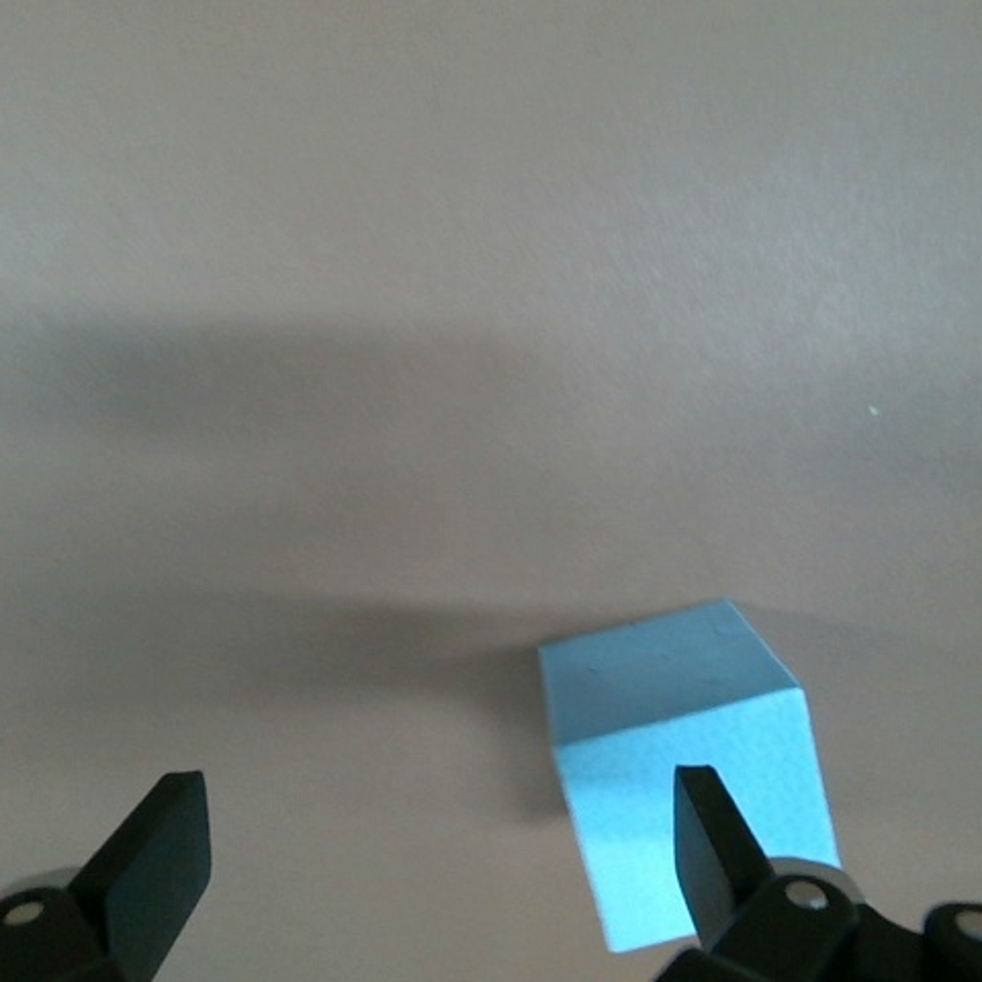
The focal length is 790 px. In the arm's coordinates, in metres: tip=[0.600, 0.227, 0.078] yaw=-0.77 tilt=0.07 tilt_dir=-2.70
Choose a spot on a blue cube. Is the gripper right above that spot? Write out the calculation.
Blue cube: pixel (682, 686)
Going straight down, the gripper lands at: (462, 641)
Gap right in the image ≈ 0.058 m
Gap up in the image ≈ 0.003 m
Image right, in the arm's axes = (cos(yaw), sin(yaw)) = (cos(-0.77), sin(-0.77)) = (0.718, -0.696)
Image up, in the arm's axes = (-sin(yaw), cos(yaw)) = (0.696, 0.718)
Move = gap right × image right + gap up × image up = 0.058 × (0.718, -0.696) + 0.003 × (0.696, 0.718) = (0.044, -0.038) m
Target = tip + move = (0.600, 0.227) + (0.044, -0.038) = (0.644, 0.189) m
Length of the move = √(0.044² + (-0.038)²) = 0.058 m
Lined up (within 0.02 m)? 0.058 ≥ 0.02, so no
